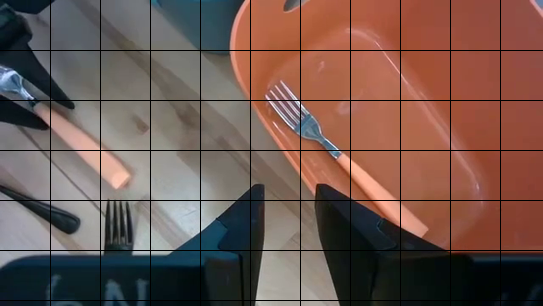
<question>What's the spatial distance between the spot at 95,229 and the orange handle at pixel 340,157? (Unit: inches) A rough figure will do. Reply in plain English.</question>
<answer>Around 9 inches, point to point.</answer>
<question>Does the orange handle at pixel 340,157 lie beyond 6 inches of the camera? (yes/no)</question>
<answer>yes</answer>
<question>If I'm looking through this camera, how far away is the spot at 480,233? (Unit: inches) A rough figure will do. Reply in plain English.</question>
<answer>Around 10 inches.</answer>
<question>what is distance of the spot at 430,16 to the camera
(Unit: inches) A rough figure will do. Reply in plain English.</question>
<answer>9 inches, roughly.</answer>
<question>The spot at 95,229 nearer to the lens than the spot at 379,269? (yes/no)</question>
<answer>no</answer>
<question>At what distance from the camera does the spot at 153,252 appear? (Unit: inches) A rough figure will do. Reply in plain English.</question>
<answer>The camera is 10 inches from the spot at 153,252.</answer>
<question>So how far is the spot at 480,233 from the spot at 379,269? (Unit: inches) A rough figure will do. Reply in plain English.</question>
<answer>About 11 inches.</answer>
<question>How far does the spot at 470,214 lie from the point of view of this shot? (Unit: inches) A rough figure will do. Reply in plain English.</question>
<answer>Depth: 11 inches.</answer>
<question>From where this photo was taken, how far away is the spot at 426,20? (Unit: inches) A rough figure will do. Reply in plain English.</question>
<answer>The depth is 10 inches.</answer>
